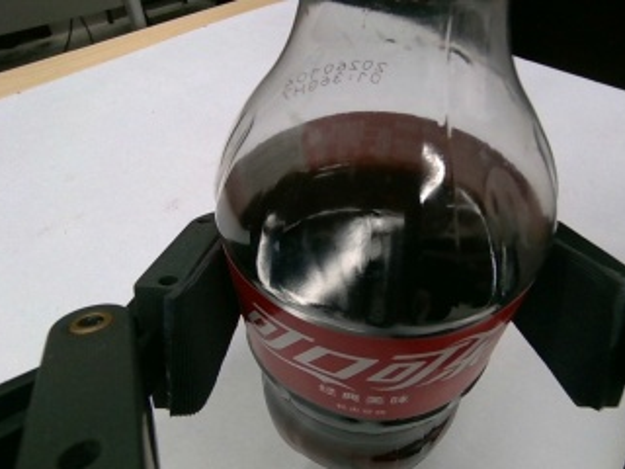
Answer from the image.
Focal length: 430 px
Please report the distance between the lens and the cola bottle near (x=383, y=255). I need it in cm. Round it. Around 6 centimeters.
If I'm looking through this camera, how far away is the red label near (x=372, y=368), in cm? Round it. About 7 centimeters.
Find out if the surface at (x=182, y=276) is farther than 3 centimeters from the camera Yep
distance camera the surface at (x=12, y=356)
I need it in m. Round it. I'd say 0.22 meters.
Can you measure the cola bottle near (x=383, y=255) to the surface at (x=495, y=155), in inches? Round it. The distance is about 1 inch.
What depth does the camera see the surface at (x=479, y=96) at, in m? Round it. That's 0.06 meters.
